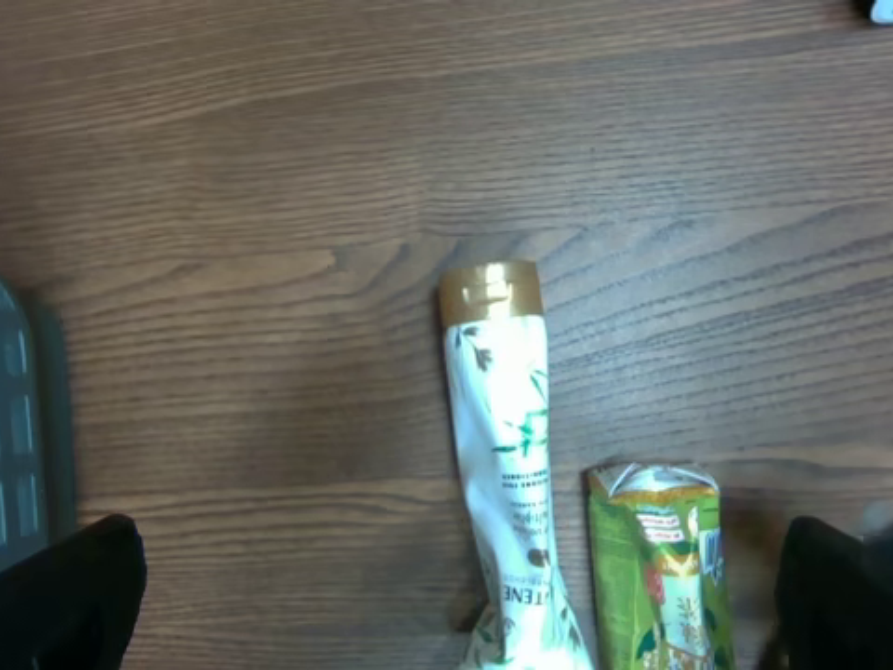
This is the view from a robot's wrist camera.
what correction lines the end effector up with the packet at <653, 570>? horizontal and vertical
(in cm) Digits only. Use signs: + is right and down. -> [9.0, 13.5]
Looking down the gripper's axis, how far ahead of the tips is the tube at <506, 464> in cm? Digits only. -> 13.9
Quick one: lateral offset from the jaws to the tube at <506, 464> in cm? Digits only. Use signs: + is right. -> 2.5
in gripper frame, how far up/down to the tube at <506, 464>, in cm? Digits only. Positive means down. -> 9.1
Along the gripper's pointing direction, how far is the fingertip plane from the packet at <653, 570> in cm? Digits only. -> 12.1
